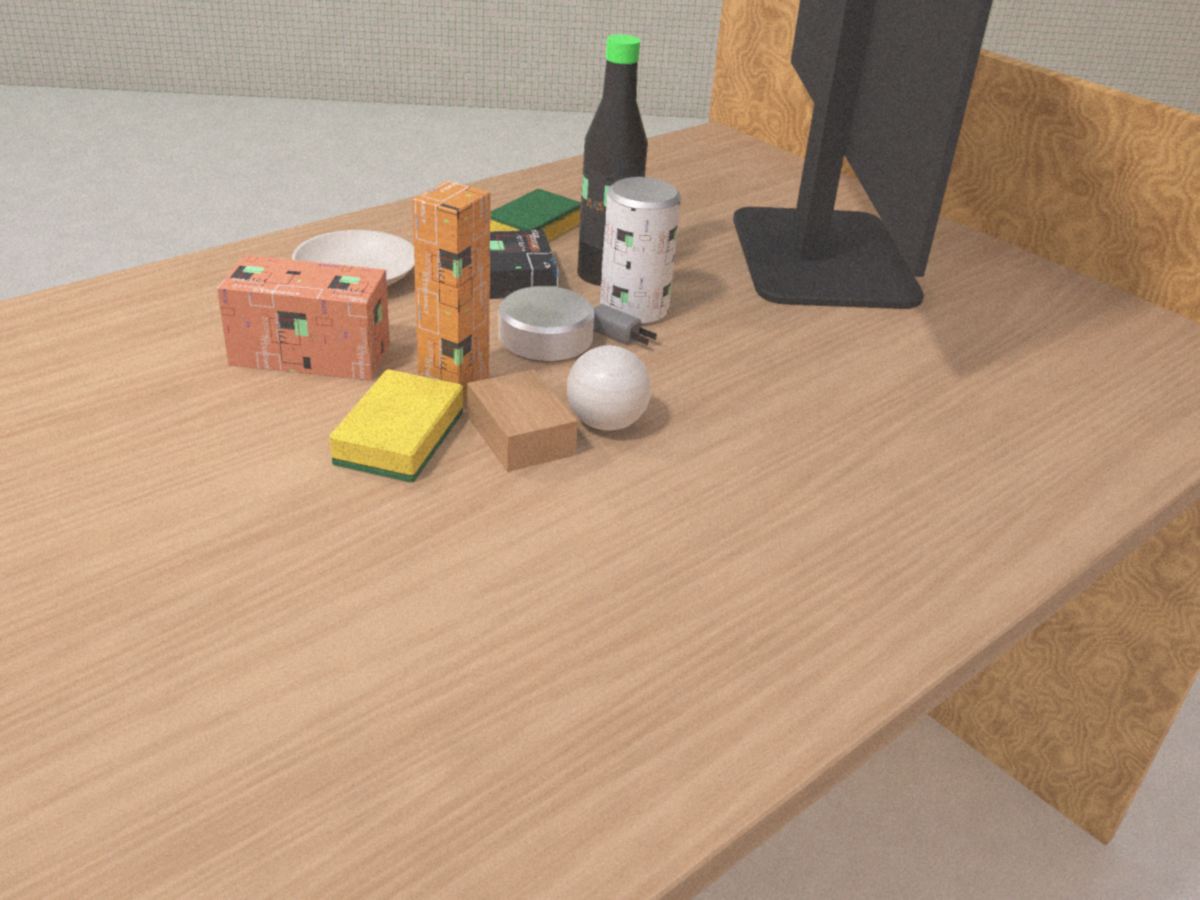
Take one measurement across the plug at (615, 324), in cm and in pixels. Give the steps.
Actual span: about 5.7 cm
Edges: (594, 316), (653, 339)
Span in pixels = sqrt((653 - 594)^2 + (339 - 316)^2) = 63 px
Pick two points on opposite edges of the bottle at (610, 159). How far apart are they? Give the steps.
Actual span: about 5.8 cm
Edges: (583, 158), (645, 162)
Span in pixels = sqrt((645 - 583)^2 + (162 - 158)^2) = 62 px
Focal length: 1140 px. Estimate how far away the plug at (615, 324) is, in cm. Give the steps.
Depth = focal length * actual span / span in pixels = 1140 * 5.7 / 63 = 103.1 cm
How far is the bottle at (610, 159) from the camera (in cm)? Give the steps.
Depth = focal length * actual span / span in pixels = 1140 * 5.8 / 62 = 106.6 cm
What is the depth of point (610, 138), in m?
1.043
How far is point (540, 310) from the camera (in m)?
1.004
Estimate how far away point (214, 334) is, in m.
1.003
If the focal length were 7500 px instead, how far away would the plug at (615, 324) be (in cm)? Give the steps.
Depth = focal length * actual span / span in pixels = 7500 * 5.7 / 63 = 678.6 cm
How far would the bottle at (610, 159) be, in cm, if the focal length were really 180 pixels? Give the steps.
Depth = focal length * actual span / span in pixels = 180 * 5.8 / 62 = 16.8 cm
